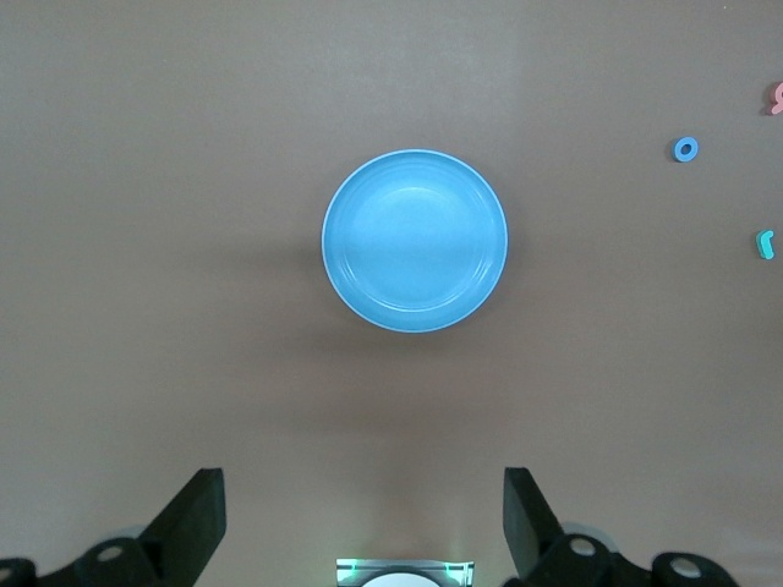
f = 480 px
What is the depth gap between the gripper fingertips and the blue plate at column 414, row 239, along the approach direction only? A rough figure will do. 37 cm
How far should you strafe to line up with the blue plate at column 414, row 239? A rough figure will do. right 3 cm
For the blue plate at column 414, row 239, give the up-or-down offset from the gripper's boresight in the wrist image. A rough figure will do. up 10 cm
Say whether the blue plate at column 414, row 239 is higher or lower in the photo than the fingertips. higher
